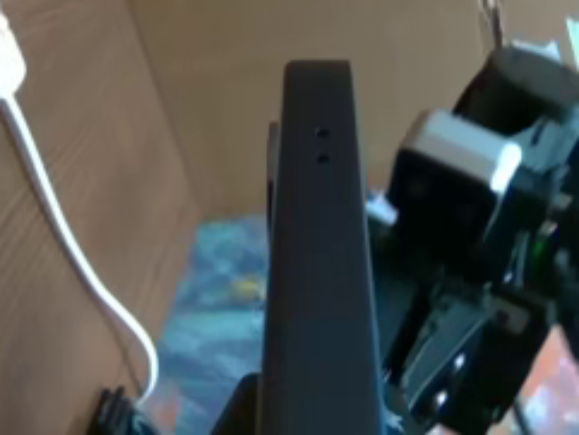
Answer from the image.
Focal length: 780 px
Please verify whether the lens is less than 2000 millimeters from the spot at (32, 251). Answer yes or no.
yes
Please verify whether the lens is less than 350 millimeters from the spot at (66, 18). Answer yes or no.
no
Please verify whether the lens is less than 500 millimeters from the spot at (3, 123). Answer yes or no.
no
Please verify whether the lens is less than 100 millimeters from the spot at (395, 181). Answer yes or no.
no
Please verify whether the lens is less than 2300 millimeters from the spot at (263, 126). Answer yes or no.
yes
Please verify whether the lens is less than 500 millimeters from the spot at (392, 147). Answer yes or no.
no
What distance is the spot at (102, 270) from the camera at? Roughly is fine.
761 millimeters
